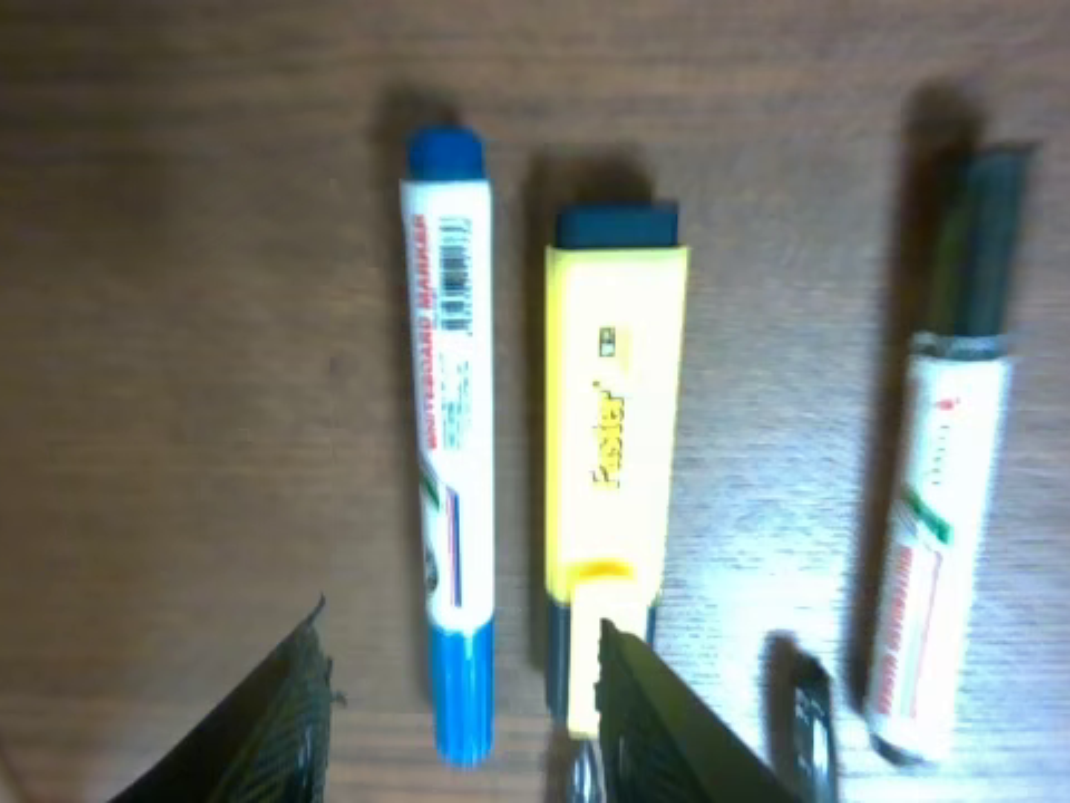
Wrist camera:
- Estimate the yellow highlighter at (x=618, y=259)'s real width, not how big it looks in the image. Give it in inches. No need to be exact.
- 1 in
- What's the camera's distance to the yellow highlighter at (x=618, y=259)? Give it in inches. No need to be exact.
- 5 in
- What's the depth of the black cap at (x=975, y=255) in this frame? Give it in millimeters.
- 129 mm
